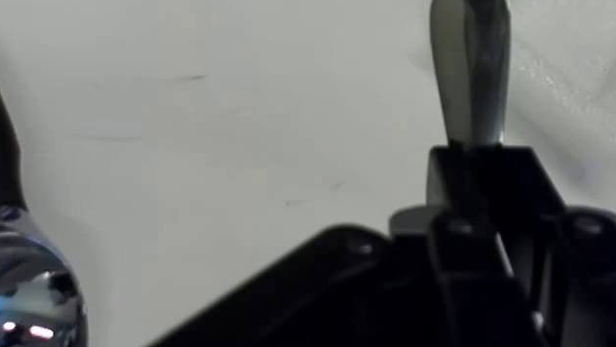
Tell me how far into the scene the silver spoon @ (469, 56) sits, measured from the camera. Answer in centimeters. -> The camera is 16.7 cm from the silver spoon @ (469, 56).
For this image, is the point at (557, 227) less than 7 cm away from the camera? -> No.
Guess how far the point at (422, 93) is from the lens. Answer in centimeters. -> Maybe 37.3 cm.
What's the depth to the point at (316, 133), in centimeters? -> Maybe 34.0 cm.
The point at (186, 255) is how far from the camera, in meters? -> I'd estimate 0.295 m.
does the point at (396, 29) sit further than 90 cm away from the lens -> No.
